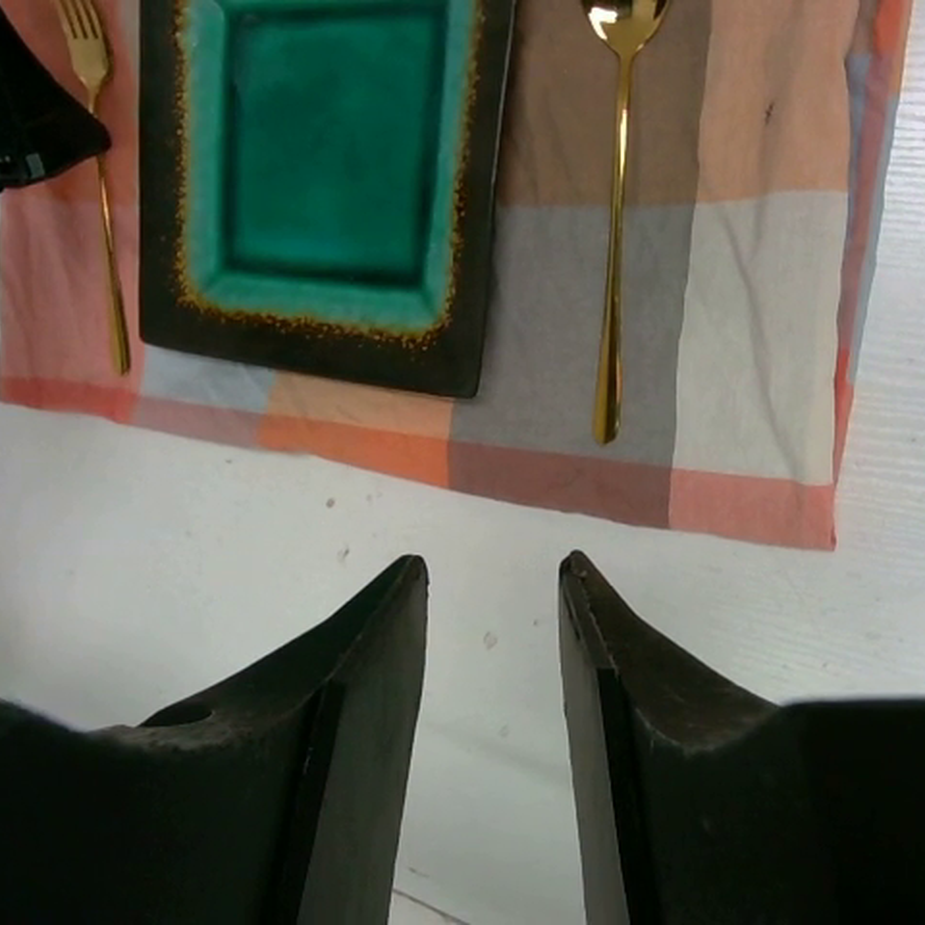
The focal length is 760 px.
To be level with the plate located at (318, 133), the gripper must still advance 26 centimeters.
The gold utensil located at (87, 33) is located 41 centimeters from the end effector's fingertips.
The side of the gripper that the plate is on is the left.
